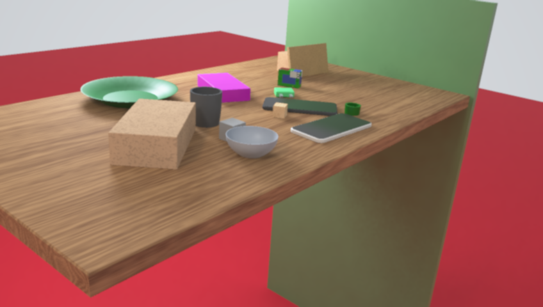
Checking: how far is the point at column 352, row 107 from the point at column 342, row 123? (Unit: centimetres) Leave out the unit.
8.0

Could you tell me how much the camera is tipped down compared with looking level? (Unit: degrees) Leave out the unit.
22

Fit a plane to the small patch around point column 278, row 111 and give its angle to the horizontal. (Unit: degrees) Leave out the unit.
90

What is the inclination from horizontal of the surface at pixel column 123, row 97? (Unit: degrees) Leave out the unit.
0

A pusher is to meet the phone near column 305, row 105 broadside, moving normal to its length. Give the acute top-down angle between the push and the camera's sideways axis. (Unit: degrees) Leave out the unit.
86

